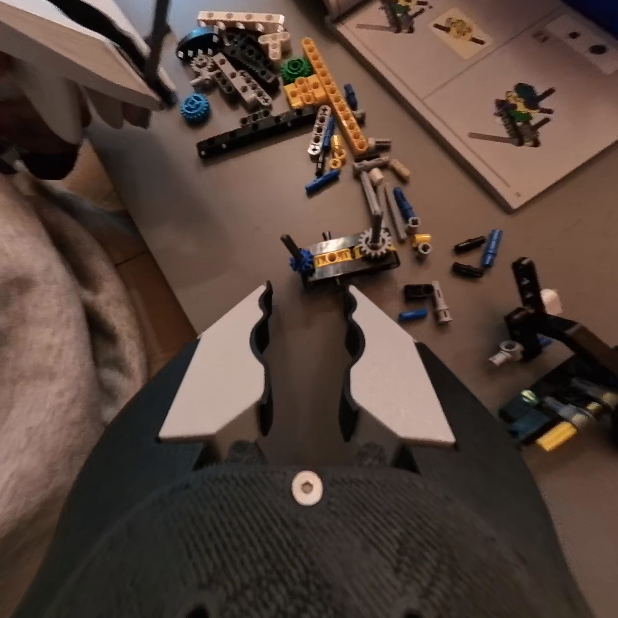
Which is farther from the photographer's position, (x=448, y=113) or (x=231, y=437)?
(x=448, y=113)

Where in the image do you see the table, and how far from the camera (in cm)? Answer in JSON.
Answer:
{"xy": [234, 207], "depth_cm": 17.8}

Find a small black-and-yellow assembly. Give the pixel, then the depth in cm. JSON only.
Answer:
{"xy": [351, 259], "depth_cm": 14.4}

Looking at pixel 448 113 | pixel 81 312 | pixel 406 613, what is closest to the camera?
pixel 406 613

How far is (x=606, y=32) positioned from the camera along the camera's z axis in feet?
0.55

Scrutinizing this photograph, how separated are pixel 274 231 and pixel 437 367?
0.425 ft

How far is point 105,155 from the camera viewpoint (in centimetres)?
19.6

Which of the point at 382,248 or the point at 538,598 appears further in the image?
the point at 382,248

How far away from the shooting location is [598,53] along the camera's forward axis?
0.547 feet

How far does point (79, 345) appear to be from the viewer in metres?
0.14

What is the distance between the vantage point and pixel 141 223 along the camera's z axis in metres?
0.18

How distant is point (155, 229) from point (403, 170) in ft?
0.56

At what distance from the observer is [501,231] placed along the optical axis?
0.496 feet

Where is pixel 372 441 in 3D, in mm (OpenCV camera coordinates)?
(17, 36, 70)

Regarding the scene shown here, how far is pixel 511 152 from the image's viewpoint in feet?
0.53

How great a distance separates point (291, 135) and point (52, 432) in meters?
0.22

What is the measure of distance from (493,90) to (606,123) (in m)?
0.07

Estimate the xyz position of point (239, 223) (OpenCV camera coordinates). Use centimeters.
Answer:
(-4.7, -5.8, 17.5)

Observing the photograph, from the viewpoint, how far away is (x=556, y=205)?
0.15m
